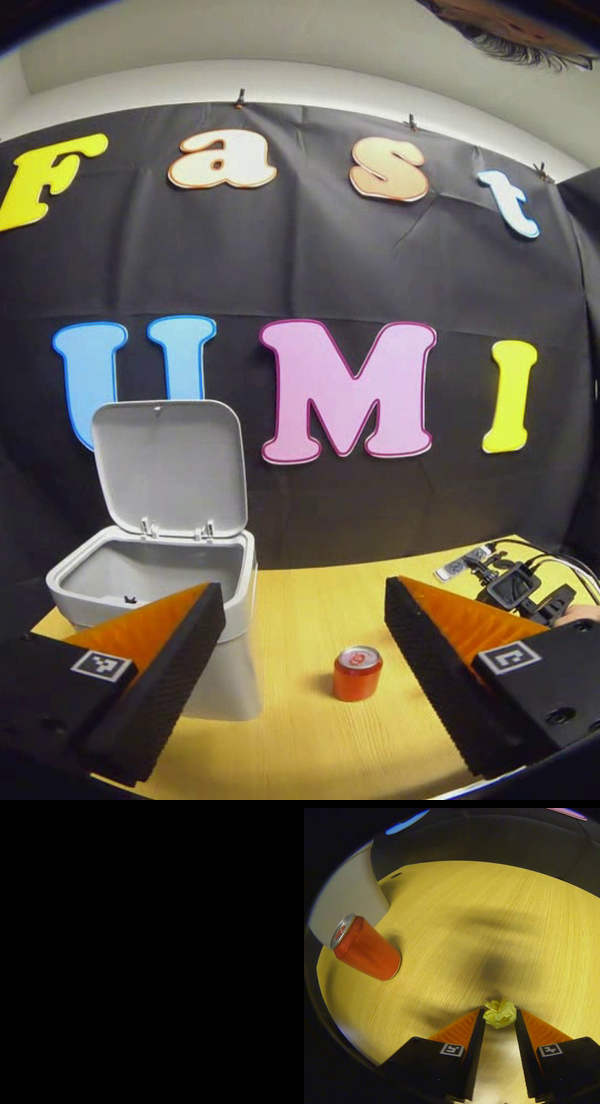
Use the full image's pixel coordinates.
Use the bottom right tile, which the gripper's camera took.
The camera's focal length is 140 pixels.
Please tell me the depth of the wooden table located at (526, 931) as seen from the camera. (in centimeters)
The wooden table located at (526, 931) is at a depth of 16.8 centimeters.
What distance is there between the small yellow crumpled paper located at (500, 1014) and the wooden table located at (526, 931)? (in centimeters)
In the real scene, the small yellow crumpled paper located at (500, 1014) and the wooden table located at (526, 931) are separated by 14.0 centimeters, point to point.
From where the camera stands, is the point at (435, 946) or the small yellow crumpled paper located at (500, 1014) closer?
Of the two, the point at (435, 946) and the small yellow crumpled paper located at (500, 1014), the one nearest the camera is the small yellow crumpled paper located at (500, 1014).
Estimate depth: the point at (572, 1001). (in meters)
The point at (572, 1001) has a depth from the camera of 0.103 meters.
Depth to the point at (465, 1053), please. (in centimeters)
The point at (465, 1053) has a depth from the camera of 6.4 centimeters.
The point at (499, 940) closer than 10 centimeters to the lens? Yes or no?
No.
